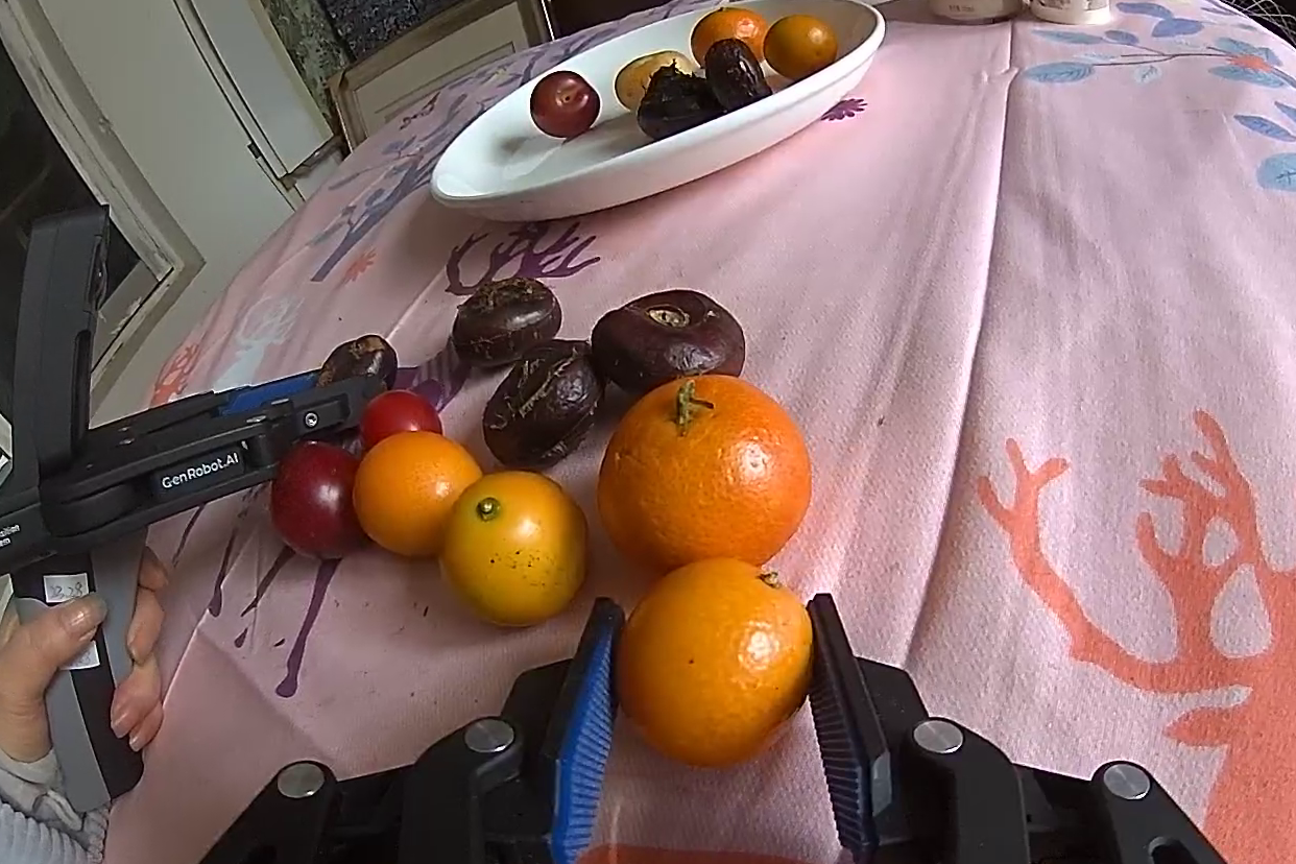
Q1. Which of the orange at (714,649) or the small red fruit at (396,409) does not have the other one to its left, from the camera's view?
A1. the small red fruit

Q2. Picture this frame reflected across its horizontal center line. On which side of the orange at (714,649), left or right, does the small red fruit at (396,409) land?
A2. left

Q3. A robot ignoring depth compares the image sizes of the orange at (714,649) and the small red fruit at (396,409). Would it overestimate or underestimate the true size of the small red fruit at (396,409) relative to the orange at (714,649)?
A3. underestimate

